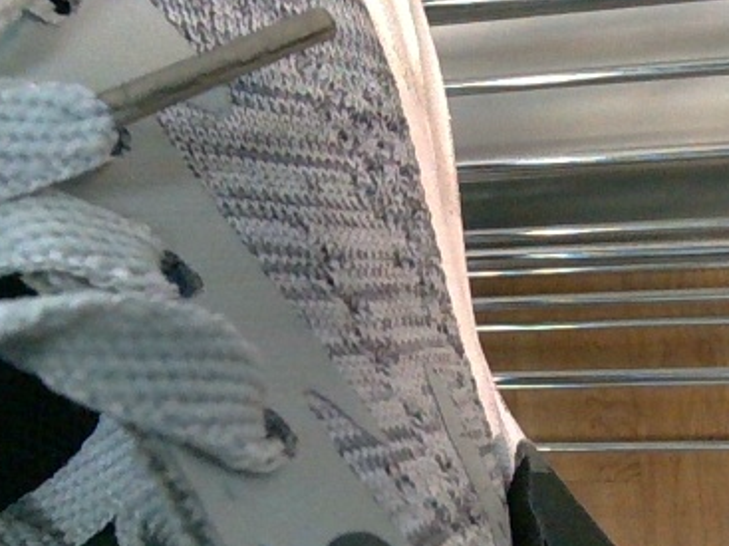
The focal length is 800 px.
What distance separates the point at (334,302) from the camera? Tell me briefly.

0.075 m.

From the camera's point of view, how much farther is the point at (674,354) than the point at (183,453)? Answer in a sentence.

It's 0.592 m deeper.

Compute the depth of the point at (342,469) in camera coordinates. Answer in a sentence.

It's about 0.068 m away.

Less than 0.1 m from the camera: is that where the point at (70,521) is?

yes

